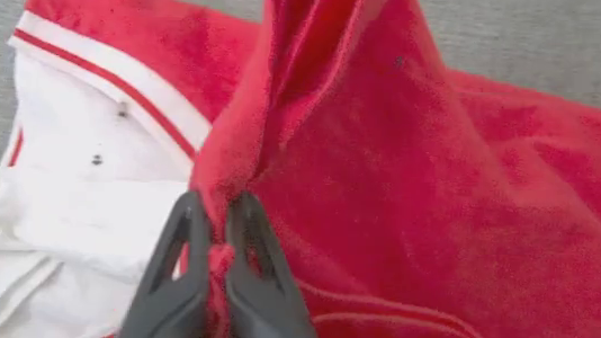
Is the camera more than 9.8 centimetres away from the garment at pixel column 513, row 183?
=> yes
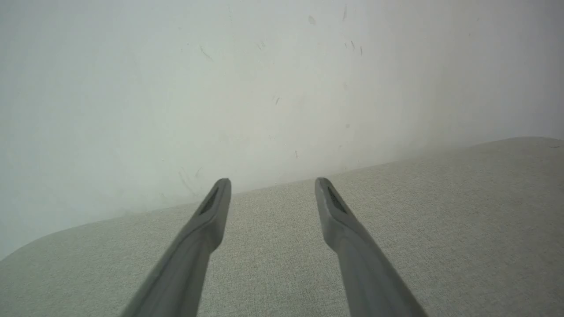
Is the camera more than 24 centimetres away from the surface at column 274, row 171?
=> yes
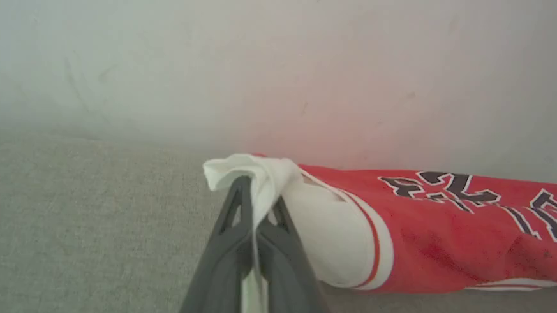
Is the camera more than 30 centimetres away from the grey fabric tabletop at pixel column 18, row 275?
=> no
